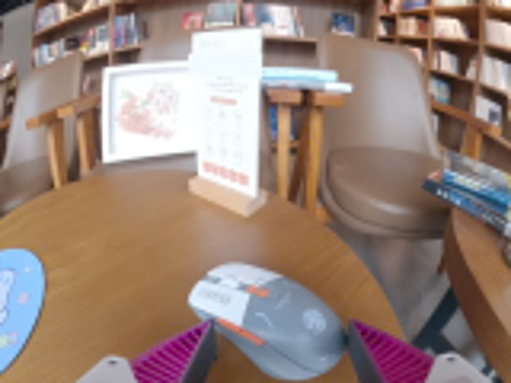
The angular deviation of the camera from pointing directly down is 61°.
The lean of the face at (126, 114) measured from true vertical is 28°.
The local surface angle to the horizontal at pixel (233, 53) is 89°.
